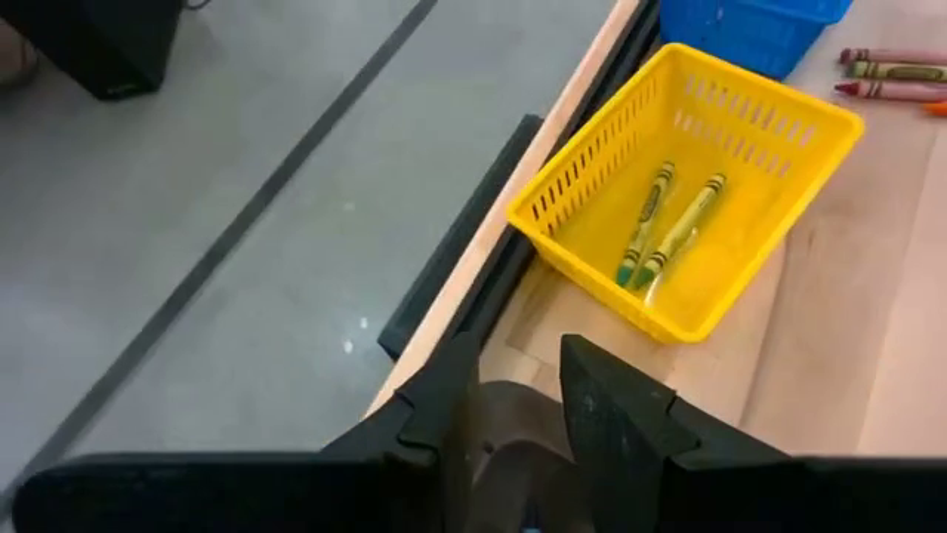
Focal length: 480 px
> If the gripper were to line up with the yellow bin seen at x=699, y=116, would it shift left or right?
right
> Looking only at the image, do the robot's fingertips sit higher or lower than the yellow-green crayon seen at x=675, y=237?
lower
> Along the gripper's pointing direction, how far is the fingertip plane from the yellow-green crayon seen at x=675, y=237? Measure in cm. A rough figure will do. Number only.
17
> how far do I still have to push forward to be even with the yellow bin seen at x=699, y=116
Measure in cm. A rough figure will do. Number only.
21
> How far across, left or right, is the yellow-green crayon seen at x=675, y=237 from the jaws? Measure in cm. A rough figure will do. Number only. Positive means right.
+10
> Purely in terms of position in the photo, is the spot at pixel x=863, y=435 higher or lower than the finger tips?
lower
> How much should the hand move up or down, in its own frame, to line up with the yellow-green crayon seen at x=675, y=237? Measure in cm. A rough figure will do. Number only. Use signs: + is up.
-2
